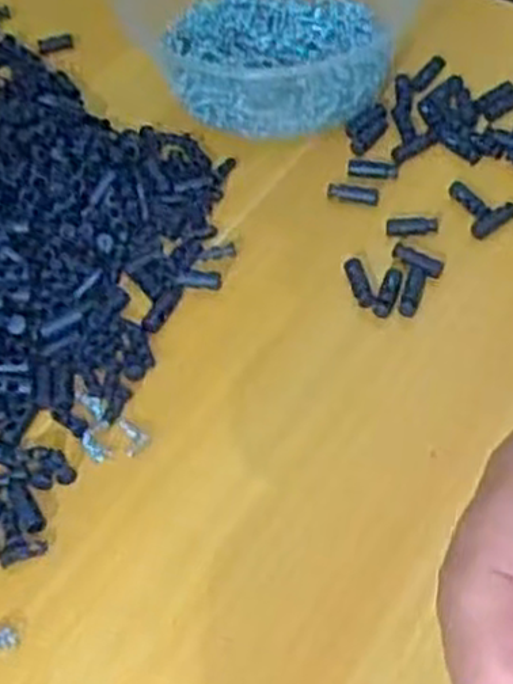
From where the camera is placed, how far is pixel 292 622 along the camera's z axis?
331mm

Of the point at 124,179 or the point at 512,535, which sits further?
the point at 124,179

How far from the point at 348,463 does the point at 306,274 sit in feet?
0.327

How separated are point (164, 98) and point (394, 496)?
24.4 cm

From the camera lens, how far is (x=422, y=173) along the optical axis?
46.4cm

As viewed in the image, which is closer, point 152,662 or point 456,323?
point 152,662

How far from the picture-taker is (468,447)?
0.370 metres

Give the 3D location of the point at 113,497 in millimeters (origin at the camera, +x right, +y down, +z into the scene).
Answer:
(-52, 57, 372)

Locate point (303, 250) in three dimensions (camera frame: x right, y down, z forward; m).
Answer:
(0.021, -0.040, 0.447)

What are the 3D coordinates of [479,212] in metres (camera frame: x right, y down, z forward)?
(0.100, -0.058, 0.445)

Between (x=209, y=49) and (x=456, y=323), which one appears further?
(x=209, y=49)

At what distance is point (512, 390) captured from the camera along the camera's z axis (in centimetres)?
38.5

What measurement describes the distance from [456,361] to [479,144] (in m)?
0.128

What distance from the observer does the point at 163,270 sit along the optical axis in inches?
17.30

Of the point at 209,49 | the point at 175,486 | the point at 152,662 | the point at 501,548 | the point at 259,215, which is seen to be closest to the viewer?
the point at 501,548

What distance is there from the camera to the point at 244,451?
37.8 centimetres

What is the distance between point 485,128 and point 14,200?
217mm

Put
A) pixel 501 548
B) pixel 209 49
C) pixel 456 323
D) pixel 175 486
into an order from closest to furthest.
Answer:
pixel 501 548 → pixel 175 486 → pixel 456 323 → pixel 209 49

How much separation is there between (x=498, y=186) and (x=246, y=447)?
0.577 feet

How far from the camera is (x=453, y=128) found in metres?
0.479

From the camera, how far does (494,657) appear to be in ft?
0.567

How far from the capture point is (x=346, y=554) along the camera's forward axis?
34.6 cm

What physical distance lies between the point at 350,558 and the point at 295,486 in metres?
0.036
